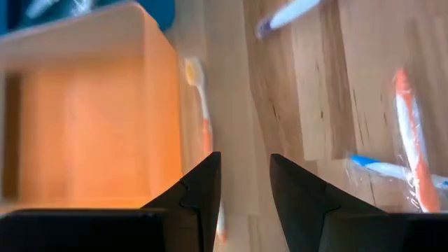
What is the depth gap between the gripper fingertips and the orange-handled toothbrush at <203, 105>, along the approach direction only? 5.4 inches
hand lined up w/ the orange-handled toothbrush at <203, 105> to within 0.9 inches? no
